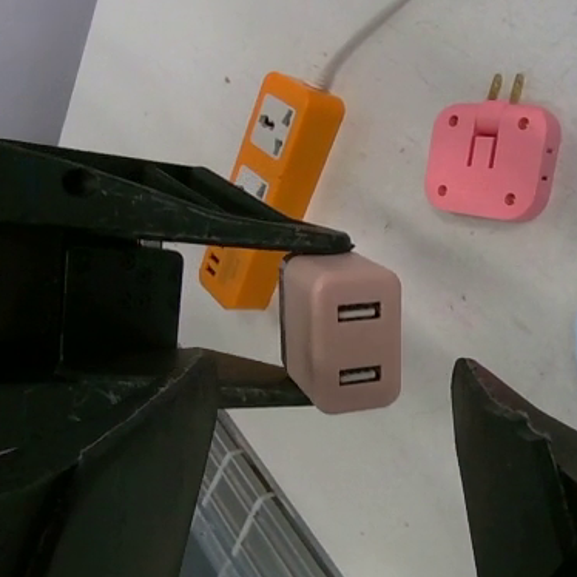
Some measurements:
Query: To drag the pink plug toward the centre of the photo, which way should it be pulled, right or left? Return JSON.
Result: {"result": "left"}
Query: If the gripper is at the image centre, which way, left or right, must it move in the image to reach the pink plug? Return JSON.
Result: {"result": "right"}
